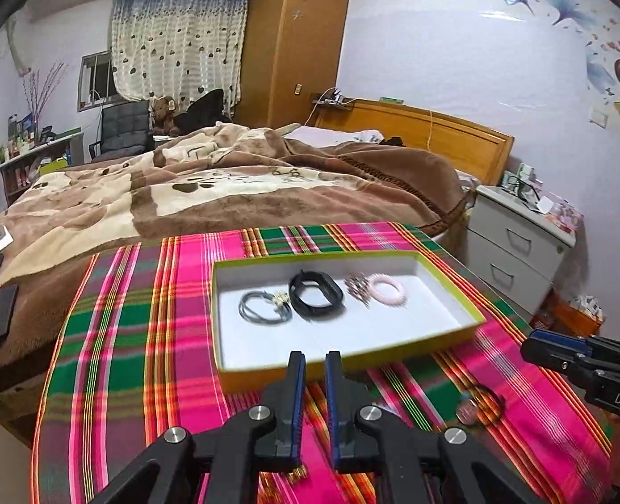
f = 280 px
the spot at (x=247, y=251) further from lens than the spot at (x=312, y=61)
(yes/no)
No
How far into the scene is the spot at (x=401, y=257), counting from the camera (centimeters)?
37.3 cm
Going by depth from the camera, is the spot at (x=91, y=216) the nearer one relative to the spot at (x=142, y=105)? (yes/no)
Yes
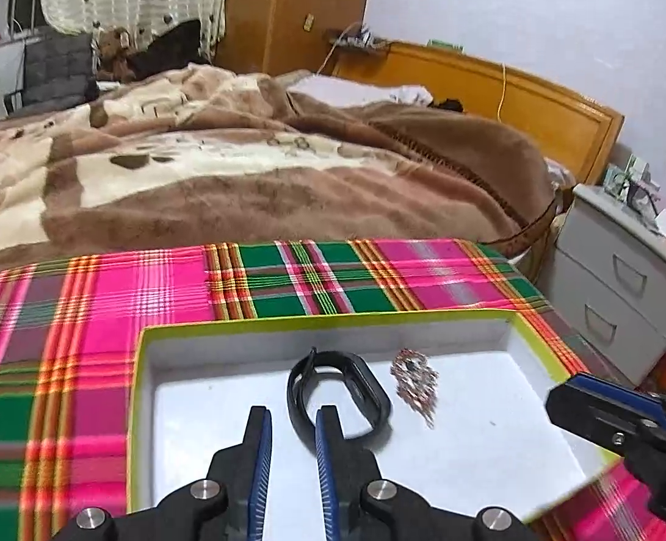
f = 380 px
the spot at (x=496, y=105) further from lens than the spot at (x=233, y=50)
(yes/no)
No
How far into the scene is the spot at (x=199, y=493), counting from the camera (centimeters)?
6.7 cm
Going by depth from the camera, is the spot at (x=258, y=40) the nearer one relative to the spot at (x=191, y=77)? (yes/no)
No
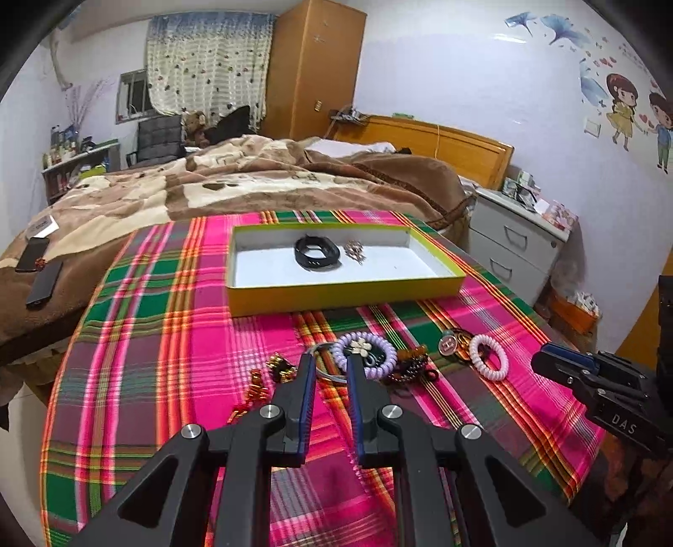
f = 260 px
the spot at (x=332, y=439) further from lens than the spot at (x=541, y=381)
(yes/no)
No
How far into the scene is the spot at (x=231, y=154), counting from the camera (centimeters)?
114.2 cm
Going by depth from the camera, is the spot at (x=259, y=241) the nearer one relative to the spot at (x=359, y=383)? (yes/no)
No
